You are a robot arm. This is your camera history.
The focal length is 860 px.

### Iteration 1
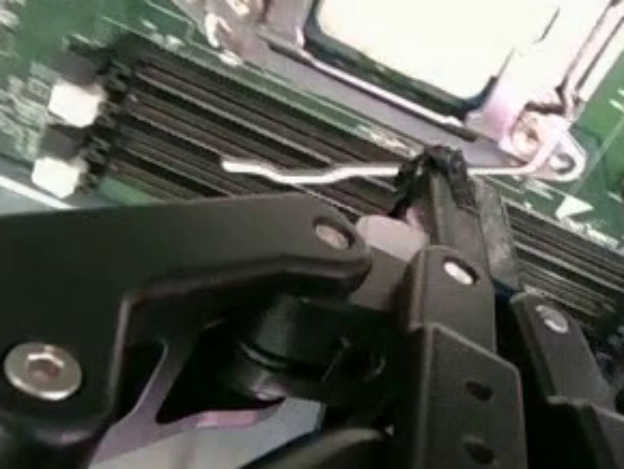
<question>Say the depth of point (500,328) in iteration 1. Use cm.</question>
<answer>12.5cm, roughly.</answer>

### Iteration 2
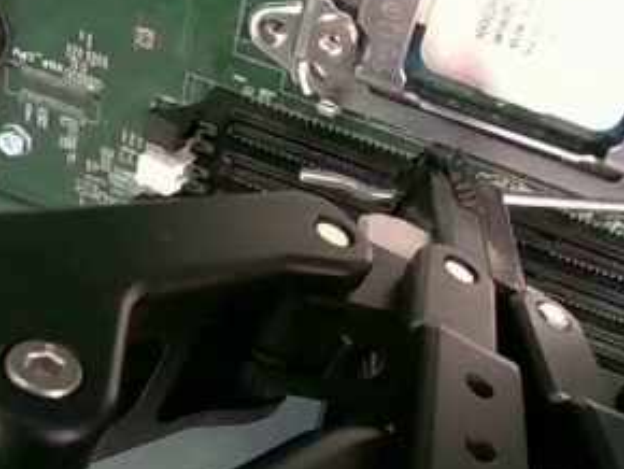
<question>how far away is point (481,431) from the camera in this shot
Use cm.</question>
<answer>It's 8.5cm away.</answer>
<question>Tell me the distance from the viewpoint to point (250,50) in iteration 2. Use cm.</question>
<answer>17.3cm.</answer>
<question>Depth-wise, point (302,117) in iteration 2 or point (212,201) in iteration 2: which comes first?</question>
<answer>Going with point (212,201) in iteration 2.</answer>
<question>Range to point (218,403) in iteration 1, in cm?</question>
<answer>I'd estimate 11.1cm.</answer>
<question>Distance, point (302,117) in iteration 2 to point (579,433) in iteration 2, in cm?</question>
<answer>roughly 9.9cm</answer>
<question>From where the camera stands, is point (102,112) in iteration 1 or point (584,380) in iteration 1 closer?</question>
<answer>Point (584,380) in iteration 1, by the look of it.</answer>
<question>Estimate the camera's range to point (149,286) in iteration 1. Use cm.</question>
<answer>About 9.1cm from the camera.</answer>
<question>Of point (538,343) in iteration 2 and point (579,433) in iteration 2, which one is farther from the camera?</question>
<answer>Point (538,343) in iteration 2, it's more distant.</answer>
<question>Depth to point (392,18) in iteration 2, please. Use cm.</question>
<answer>Around 15.4cm.</answer>
